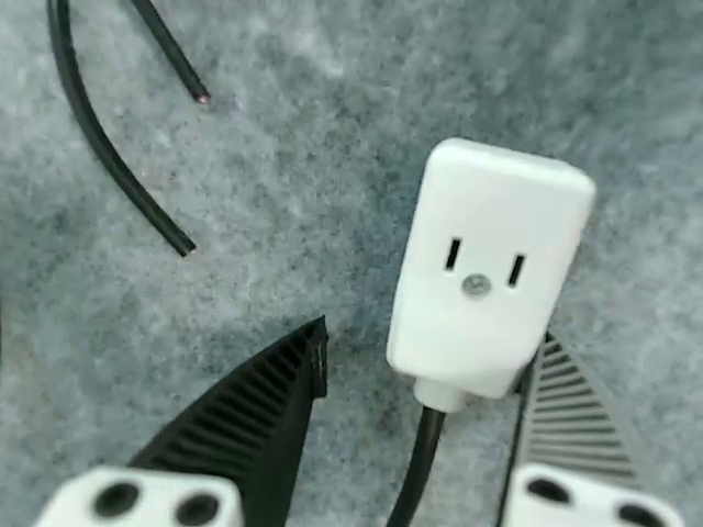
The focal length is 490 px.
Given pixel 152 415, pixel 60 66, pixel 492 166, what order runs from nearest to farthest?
pixel 492 166 < pixel 60 66 < pixel 152 415

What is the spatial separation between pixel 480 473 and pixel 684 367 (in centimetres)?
6.1

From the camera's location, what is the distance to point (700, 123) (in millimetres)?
115

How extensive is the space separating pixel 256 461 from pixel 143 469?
1.8 cm

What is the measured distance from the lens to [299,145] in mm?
129

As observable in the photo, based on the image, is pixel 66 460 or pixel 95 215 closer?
pixel 95 215

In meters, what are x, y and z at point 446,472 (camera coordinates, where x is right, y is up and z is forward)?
(0.028, -0.060, 0.144)

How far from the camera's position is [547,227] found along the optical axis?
99 millimetres

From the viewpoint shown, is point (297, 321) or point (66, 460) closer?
point (297, 321)

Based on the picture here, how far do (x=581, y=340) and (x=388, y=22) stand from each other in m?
0.094

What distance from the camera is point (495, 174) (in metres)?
0.098

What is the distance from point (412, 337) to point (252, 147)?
6.5 centimetres

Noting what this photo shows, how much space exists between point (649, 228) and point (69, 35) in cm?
15.6

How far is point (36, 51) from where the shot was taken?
13.3cm

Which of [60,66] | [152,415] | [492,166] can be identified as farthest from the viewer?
[152,415]

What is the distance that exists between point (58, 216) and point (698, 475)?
0.630 feet

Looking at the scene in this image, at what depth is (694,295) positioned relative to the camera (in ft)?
0.409

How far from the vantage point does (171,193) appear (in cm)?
13.6

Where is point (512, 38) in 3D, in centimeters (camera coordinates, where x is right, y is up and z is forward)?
(3.8, 5.3, 11.7)

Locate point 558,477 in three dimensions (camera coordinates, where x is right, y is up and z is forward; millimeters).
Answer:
(31, -32, 74)

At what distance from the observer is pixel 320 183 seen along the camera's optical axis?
131 mm

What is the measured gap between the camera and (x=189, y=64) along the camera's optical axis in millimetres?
128
